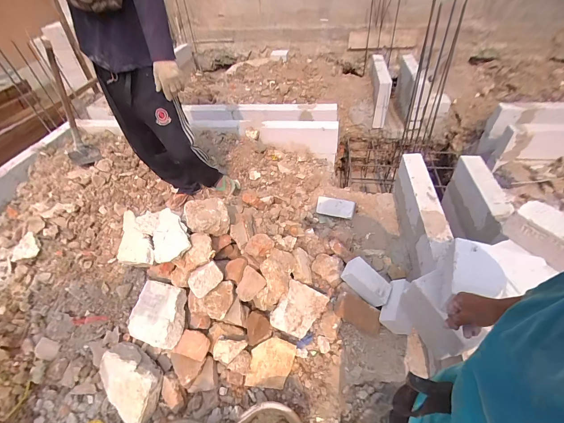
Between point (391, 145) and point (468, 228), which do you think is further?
point (391, 145)

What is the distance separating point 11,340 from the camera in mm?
985

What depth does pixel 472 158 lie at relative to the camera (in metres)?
1.309

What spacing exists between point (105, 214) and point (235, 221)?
2.600 feet

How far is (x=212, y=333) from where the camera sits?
0.981 meters

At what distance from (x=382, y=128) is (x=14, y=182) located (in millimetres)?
2439

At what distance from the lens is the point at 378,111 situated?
2015 millimetres

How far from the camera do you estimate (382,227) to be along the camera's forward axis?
1404 millimetres

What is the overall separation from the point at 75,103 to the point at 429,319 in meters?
2.568

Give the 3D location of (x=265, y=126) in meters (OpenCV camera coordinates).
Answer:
(-0.101, -0.537, 1.725)

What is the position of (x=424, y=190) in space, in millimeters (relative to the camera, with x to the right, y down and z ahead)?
(642, -96, 1235)

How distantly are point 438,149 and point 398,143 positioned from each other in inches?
11.43

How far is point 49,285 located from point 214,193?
0.830 meters

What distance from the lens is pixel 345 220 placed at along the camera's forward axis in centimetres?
144.0

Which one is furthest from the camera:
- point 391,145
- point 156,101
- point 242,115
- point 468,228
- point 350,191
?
point 391,145

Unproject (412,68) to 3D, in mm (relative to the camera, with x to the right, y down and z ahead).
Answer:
(999, -1093, 2092)

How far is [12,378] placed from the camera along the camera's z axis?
3.068 ft

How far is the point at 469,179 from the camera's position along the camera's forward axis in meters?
1.274

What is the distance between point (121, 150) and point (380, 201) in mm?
1530

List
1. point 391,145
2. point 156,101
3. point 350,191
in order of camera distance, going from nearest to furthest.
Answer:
point 156,101 → point 350,191 → point 391,145

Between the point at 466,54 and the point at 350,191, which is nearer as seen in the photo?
the point at 350,191

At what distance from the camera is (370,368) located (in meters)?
1.060

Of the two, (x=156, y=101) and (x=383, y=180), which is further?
(x=383, y=180)
